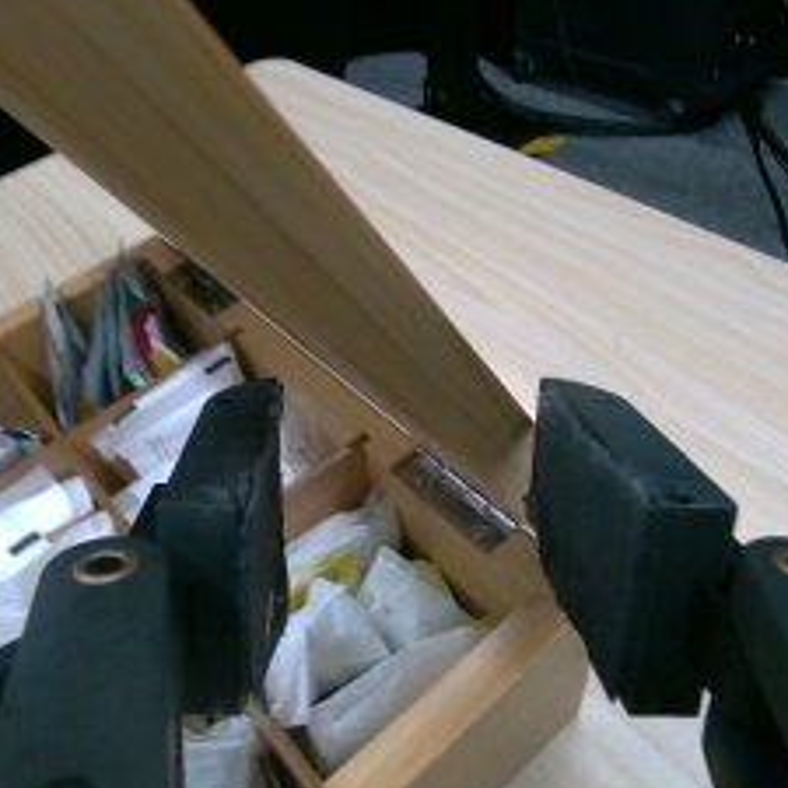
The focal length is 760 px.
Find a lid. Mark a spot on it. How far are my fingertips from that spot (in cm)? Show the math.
Where the fingertips would meet: at (402, 432), depth ~ 11.2 cm
Lid: at (89, 47), depth ~ 4.9 cm
Forward = object depth - fingertip depth = 4.9 - 11.2 = -6.3 cm
Right of the fingertips ~ -2.5 cm
Down from the fingertips ~ -2.8 cm
Distance = sqrt(forward**2 + right**2 + down**2) = sqrt((-6.3)**2 + (-2.5)**2 + (-2.8)**2) = 7.3 cm
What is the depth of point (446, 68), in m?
1.523
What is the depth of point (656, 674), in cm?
7.4
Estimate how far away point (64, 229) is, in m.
0.476
